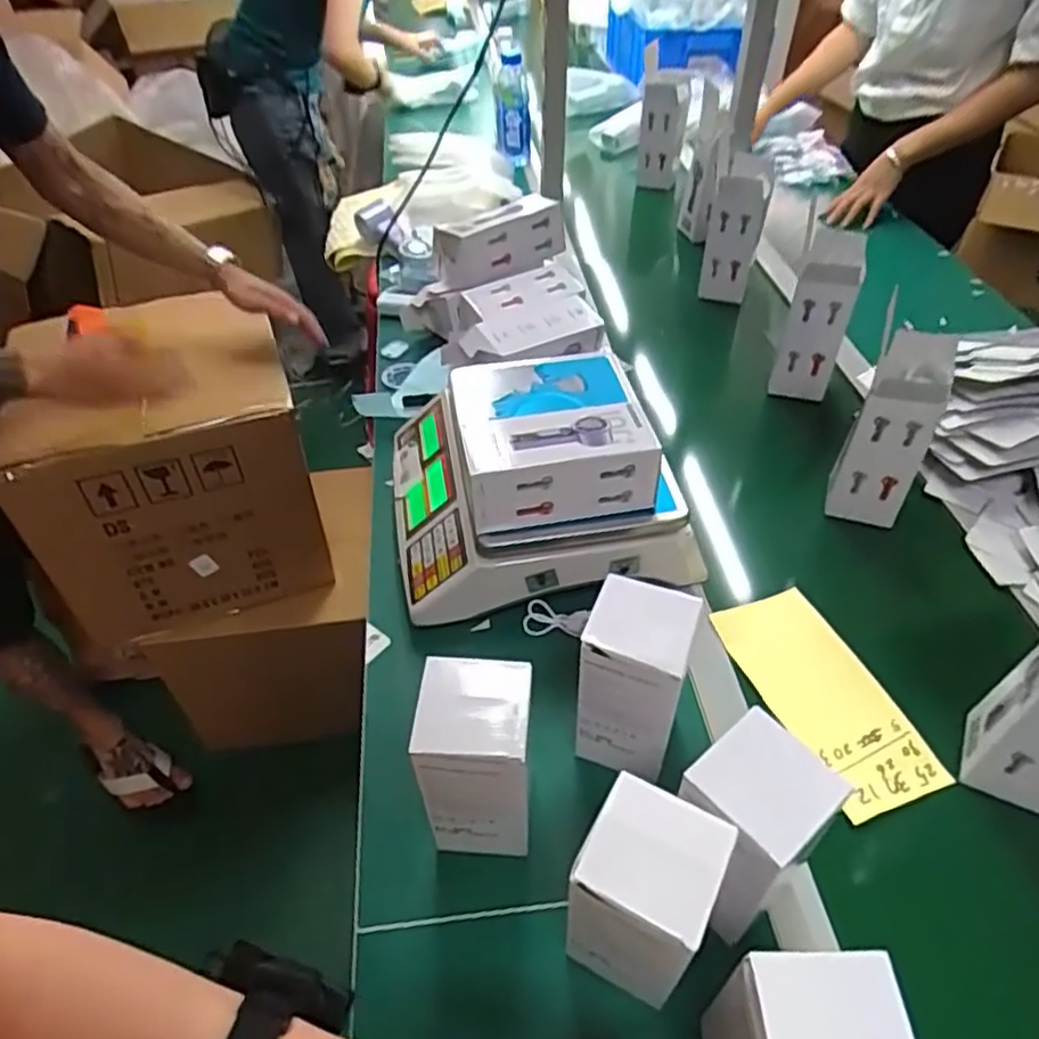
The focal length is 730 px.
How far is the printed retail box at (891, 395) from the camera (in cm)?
77.1
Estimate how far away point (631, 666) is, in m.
0.52
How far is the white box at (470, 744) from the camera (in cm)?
52.1
